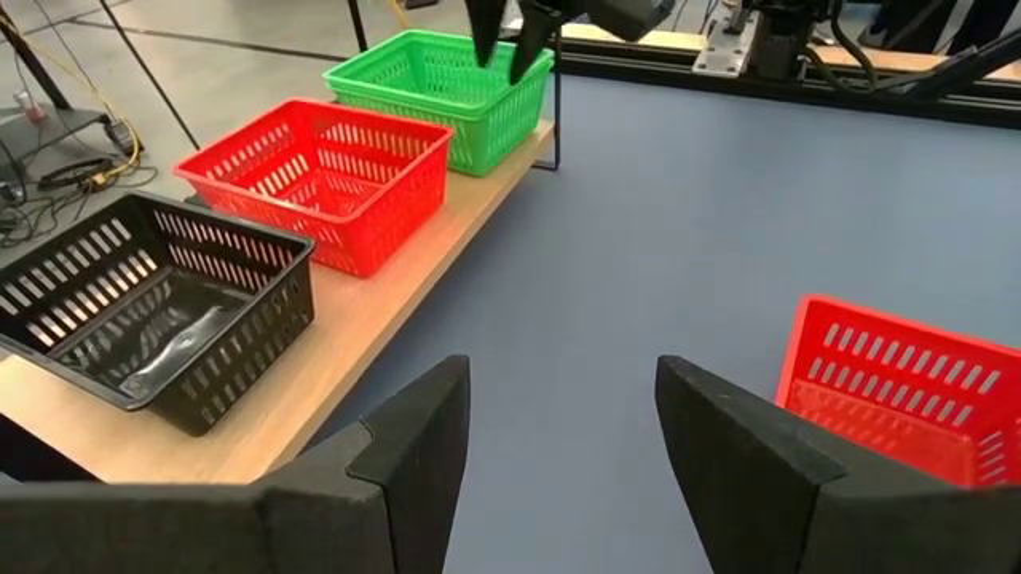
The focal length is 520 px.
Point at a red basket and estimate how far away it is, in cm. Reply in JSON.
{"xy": [319, 176], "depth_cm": 41.5}
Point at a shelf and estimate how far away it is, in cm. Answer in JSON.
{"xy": [383, 319], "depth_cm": 30.2}
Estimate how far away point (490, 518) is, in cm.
26.3
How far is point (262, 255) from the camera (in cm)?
29.3
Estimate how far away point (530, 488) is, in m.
0.273
